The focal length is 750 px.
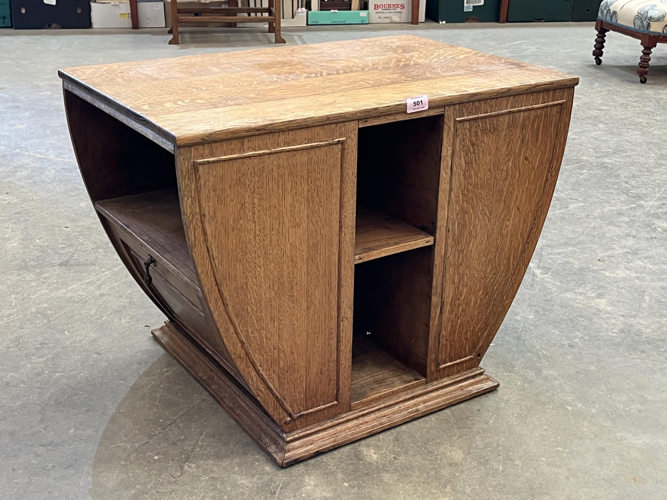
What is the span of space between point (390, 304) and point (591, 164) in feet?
7.23

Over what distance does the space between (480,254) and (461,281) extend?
8 cm

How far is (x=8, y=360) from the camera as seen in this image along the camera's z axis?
2180mm

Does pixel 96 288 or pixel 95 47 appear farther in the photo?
pixel 95 47

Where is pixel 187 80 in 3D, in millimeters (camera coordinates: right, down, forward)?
(-349, -406, 1791)

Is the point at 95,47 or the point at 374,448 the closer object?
the point at 374,448

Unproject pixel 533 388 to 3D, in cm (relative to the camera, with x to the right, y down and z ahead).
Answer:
(56, 39, 211)

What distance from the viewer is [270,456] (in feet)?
5.92

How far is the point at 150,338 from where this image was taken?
232cm

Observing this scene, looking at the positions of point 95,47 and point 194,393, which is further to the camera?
point 95,47

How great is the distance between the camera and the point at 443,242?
1.81 m

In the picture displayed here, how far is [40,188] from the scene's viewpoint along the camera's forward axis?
135 inches

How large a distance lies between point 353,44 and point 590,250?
132 centimetres

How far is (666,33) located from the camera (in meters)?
5.27

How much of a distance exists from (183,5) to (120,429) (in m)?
5.48

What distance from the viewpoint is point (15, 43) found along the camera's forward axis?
20.7ft

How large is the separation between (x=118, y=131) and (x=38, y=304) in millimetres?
807

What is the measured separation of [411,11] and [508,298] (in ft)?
19.7

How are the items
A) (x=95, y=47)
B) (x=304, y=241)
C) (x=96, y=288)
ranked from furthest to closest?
(x=95, y=47) → (x=96, y=288) → (x=304, y=241)

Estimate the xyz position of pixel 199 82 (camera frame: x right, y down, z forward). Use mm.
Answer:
(-320, -400, 1782)

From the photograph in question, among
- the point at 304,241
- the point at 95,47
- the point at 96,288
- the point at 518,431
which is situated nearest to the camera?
the point at 304,241

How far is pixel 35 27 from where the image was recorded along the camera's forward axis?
688cm

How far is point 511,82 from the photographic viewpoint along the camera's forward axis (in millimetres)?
1766
